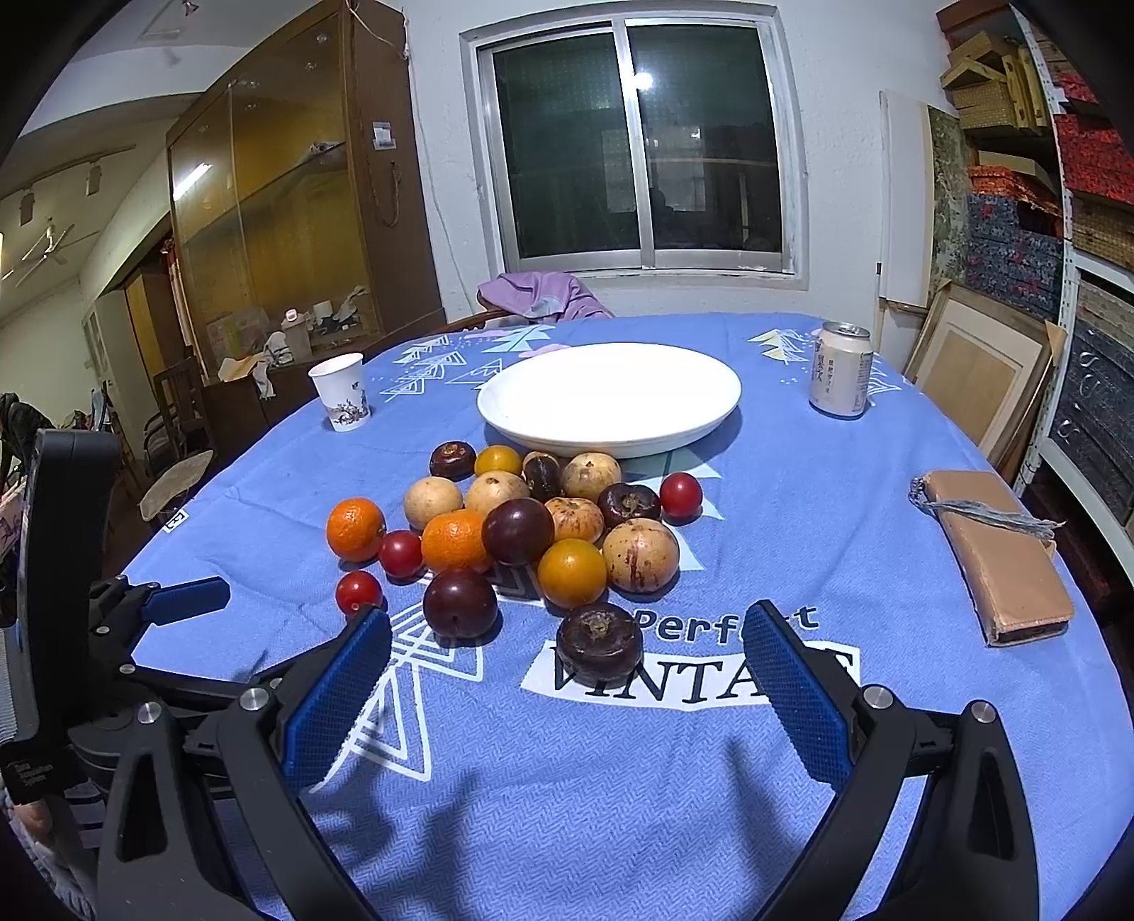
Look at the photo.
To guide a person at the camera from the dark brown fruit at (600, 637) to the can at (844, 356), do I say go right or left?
right
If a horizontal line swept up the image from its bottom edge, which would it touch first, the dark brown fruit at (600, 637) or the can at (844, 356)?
the dark brown fruit
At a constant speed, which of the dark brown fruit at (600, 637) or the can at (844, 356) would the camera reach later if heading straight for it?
the can
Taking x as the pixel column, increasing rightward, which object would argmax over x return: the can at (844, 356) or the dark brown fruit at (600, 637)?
the can
